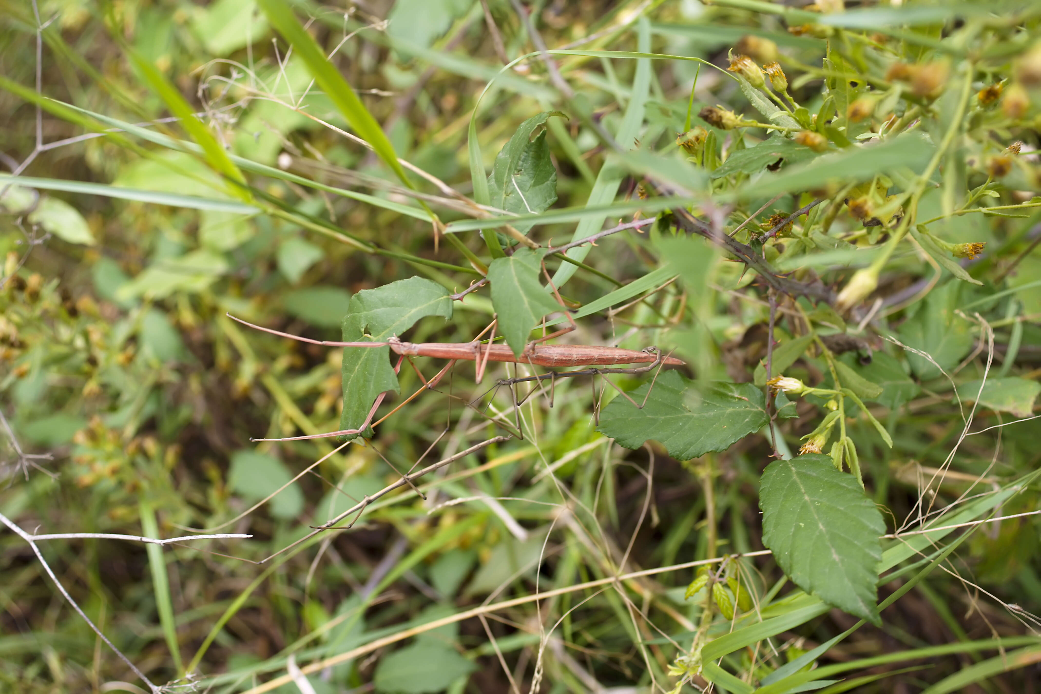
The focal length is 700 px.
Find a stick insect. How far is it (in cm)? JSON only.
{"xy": [496, 353], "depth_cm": 24.4}
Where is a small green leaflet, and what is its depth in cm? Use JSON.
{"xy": [686, 415], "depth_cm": 22.0}
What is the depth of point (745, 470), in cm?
33.0
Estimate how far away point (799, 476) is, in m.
0.21
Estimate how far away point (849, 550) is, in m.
0.19
